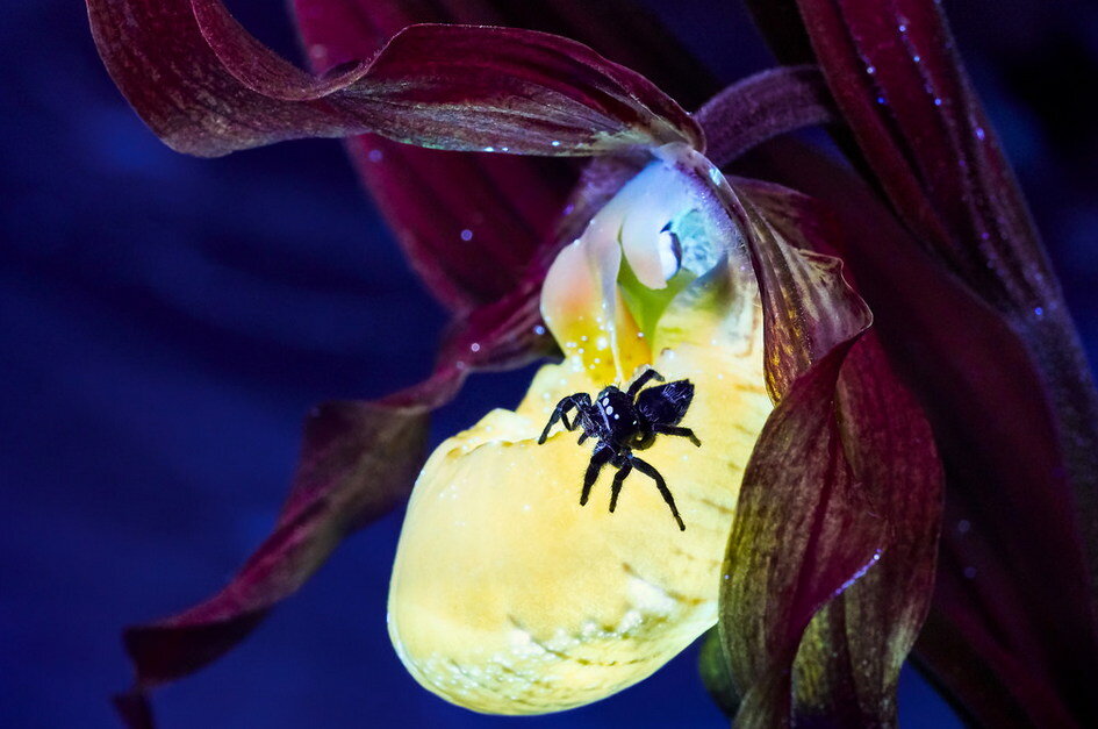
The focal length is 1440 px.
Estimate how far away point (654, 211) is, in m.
0.107
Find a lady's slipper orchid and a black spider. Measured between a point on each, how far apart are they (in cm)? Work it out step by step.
Lady's slipper orchid: pixel (519, 499), depth ≈ 9.8 cm
Black spider: pixel (628, 429), depth ≈ 9.9 cm
Difference across the image ≈ 0.9 cm
Depth difference = 9.9 - 9.8 = 0.1 cm
Distance = √(difference across the image² + depth difference²) = √(0.9² + 0.1²) = 0.9 cm
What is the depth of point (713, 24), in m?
0.126
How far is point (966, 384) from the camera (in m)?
0.110
